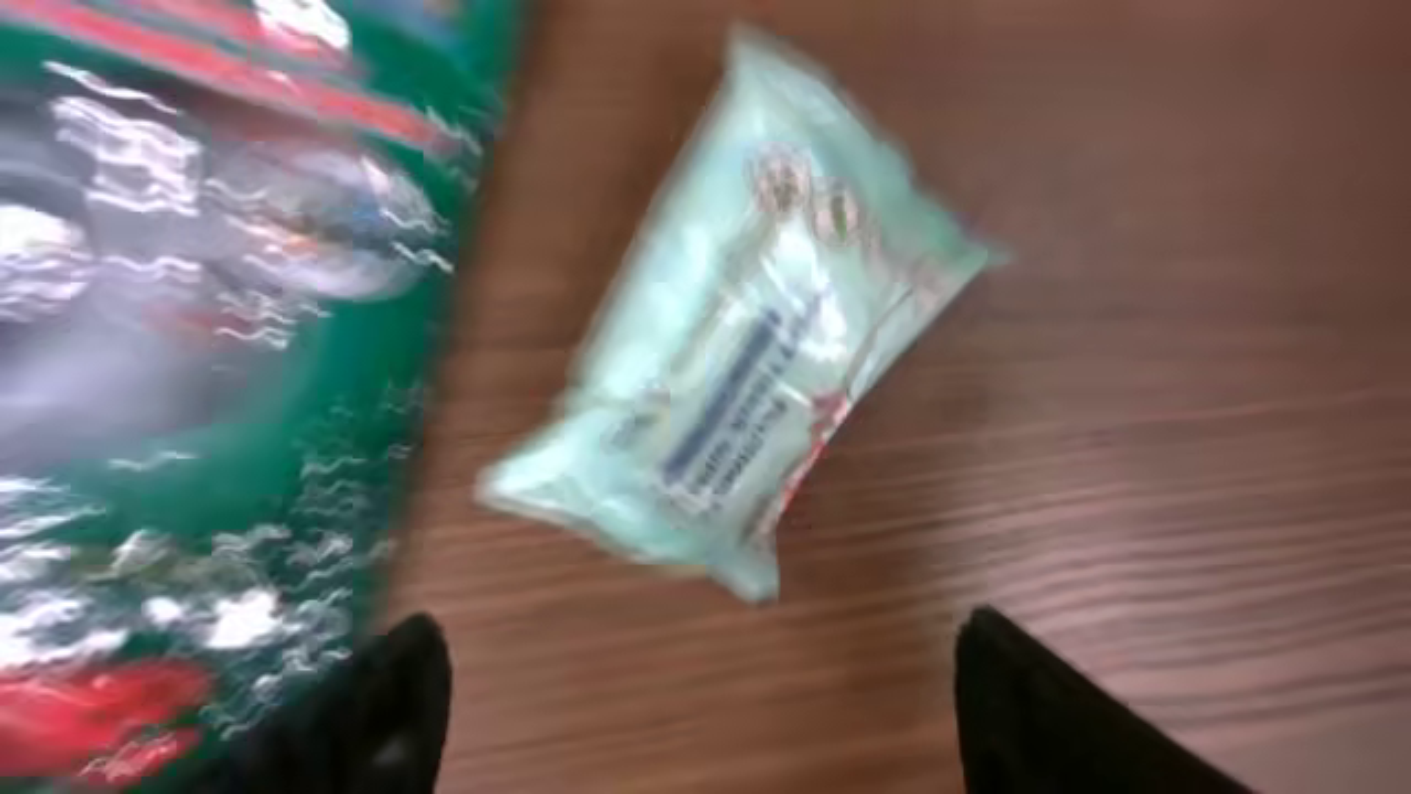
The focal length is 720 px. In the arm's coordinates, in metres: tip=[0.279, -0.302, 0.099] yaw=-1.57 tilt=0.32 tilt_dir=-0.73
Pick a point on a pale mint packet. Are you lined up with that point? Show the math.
Pale mint packet: pixel (739, 331)
Spot straight below the gripper: (630, 460)
Error right in the image ≈ 0.026 m
Error up in the image ≈ 0.032 m
Image right, in the arm's axes = (cos(yaw), sin(yaw)) = (cos(-1.57), sin(-1.57)) = (0.001, -1.000)
Image up, in the arm's axes = (-sin(yaw), cos(yaw)) = (1.000, 0.001)
Move = error right * image right + error up * image up = 0.026 * (0.001, -1.000) + 0.032 * (1.000, 0.001) = (0.032, -0.026) m
Goal = tip + move = (0.279, -0.302) + (0.032, -0.026) = (0.311, -0.328) m
Distance to move = sqrt(0.032^2 + (-0.026)^2) = 0.041 m
Lined up (within 0.02 m)? 0.041 >= 0.02, so no
